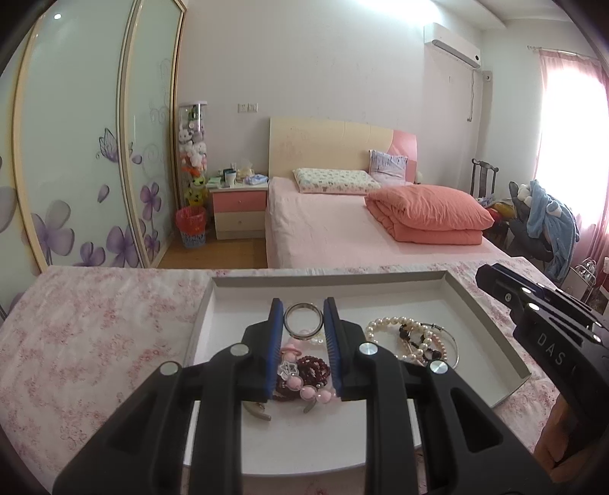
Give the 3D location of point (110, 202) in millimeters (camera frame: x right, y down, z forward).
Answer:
(-1052, -248, 929)

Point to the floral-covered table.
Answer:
(95,342)

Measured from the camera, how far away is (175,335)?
0.21m

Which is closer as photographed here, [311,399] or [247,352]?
[247,352]

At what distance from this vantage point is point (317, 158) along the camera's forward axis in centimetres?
199.5

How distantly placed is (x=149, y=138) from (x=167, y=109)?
45.8 cm

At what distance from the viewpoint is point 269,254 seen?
1361 millimetres

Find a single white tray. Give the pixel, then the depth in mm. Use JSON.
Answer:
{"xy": [487, 327], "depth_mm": 211}

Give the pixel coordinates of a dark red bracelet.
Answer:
[313, 367]

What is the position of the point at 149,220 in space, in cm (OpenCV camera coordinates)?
(-111.2, -20.3, 141.2)

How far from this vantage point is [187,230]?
168.6 cm

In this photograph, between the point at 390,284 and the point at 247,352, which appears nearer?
the point at 247,352

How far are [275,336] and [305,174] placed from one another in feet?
5.96

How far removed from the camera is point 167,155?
165.1 centimetres

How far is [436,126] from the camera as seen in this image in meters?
2.06

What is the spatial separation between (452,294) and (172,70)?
2362 mm

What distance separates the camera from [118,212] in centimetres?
102.0

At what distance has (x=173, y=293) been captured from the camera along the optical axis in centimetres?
27.3

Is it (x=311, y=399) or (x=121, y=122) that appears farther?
(x=121, y=122)

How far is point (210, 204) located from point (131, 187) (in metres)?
0.80
